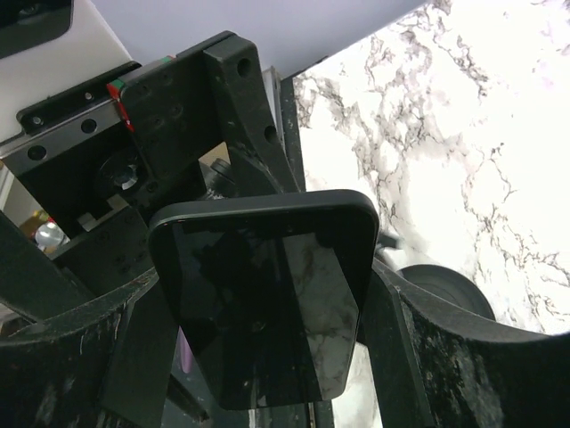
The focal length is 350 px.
<question>what depth is the spot at pixel (451, 188) at
In centimetres, please. Roughly is fine. Number only.</question>
<answer>35</answer>
<question>what depth is the spot at pixel (142, 234) at
In centimetres, please. Roughly is fine. Number only.</question>
<answer>17</answer>
<question>what depth is the spot at pixel (334, 341) at
In centimetres, please. Roughly is fine. Number only.</question>
<answer>15</answer>
